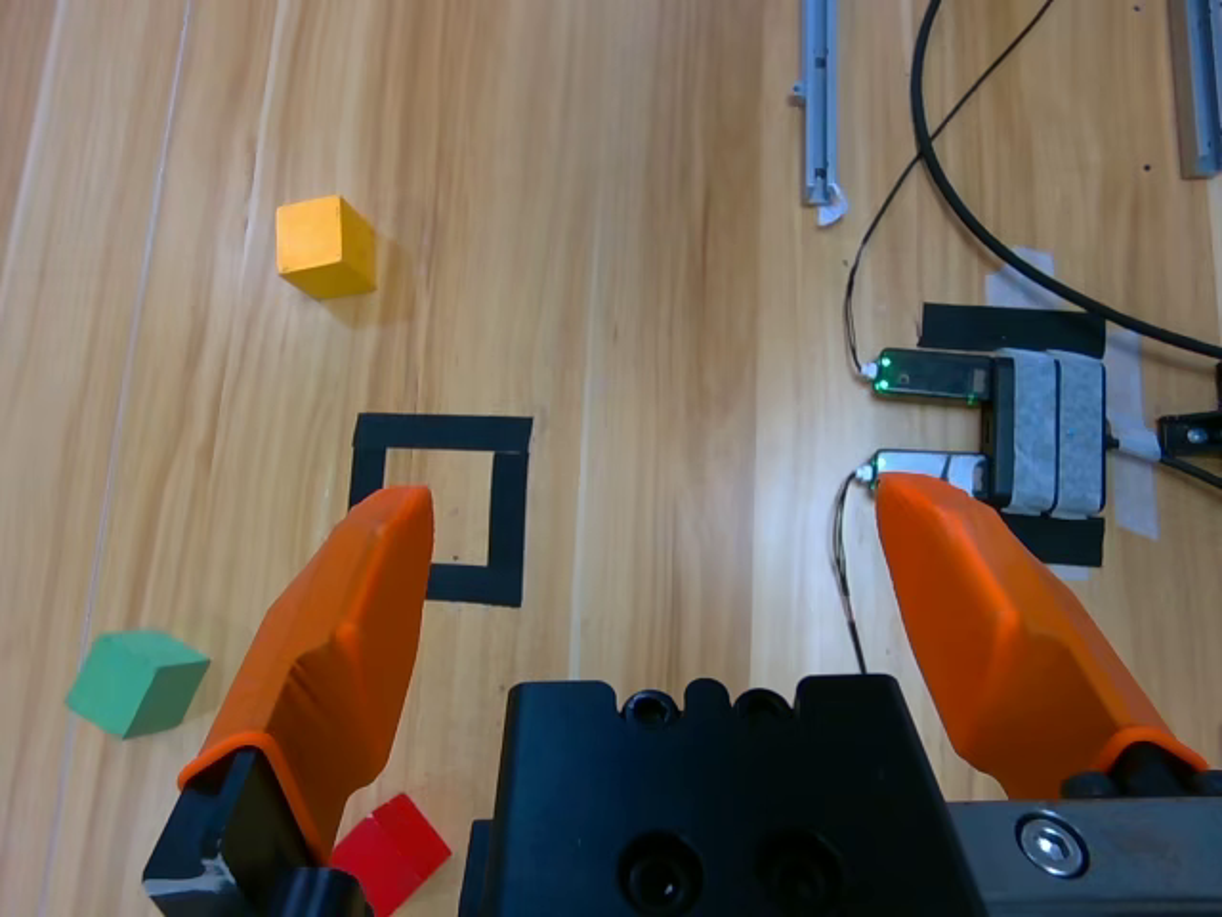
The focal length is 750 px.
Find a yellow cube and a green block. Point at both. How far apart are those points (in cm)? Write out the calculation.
Yellow cube: at (325, 239), depth ≈ 40.4 cm
Green block: at (138, 679), depth ≈ 37.5 cm
Difference in the image plane ≈ 24.5 cm
Depth difference = 40.4 - 37.5 = 2.9 cm
Distance = sqrt(difference in the image plane^2 + depth difference^2) = sqrt(24.5^2 + 2.9^2) = 24.7 cm
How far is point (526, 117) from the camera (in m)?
0.442
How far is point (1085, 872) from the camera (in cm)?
6.5
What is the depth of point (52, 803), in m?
0.414
